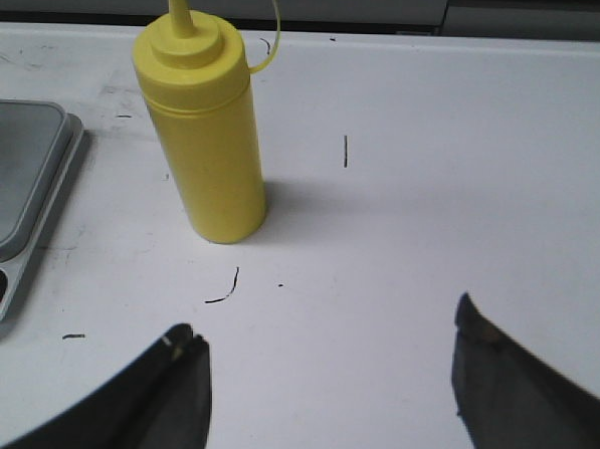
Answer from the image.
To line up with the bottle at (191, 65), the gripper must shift left.
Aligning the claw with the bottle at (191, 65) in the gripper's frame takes 7 centimeters left and 6 centimeters up.
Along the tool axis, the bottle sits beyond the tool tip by 17 centimeters.
